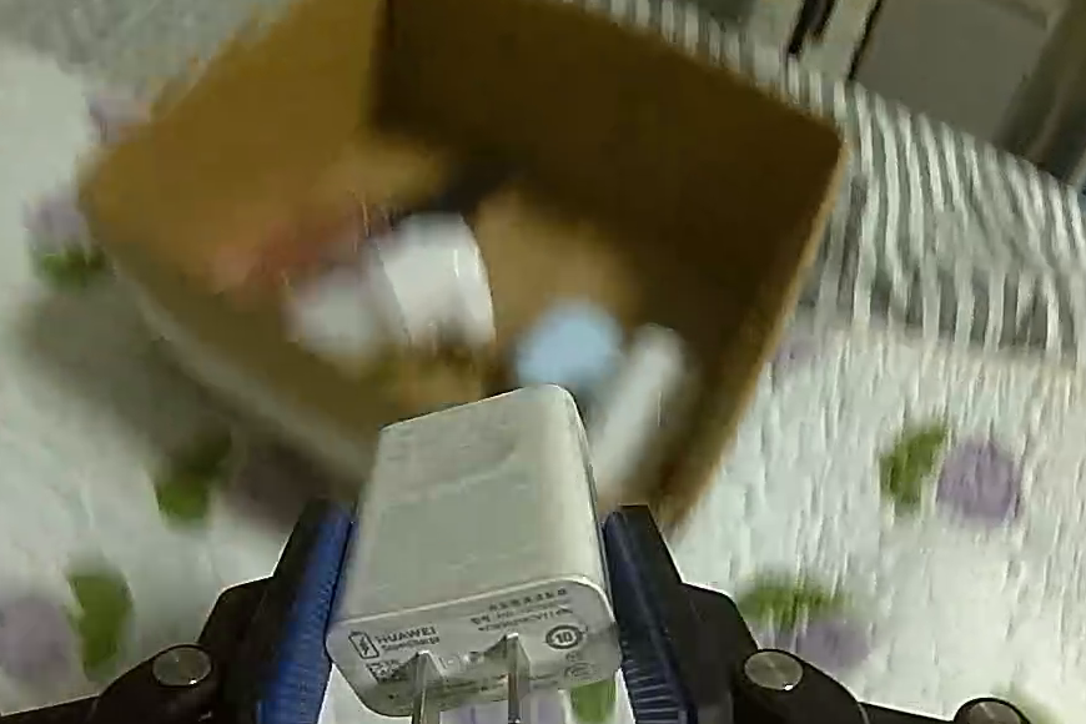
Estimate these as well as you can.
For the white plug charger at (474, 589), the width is 3.5 cm.
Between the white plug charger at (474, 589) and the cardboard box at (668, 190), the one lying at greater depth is the cardboard box.
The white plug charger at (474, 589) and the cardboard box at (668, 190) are 28.2 cm apart.
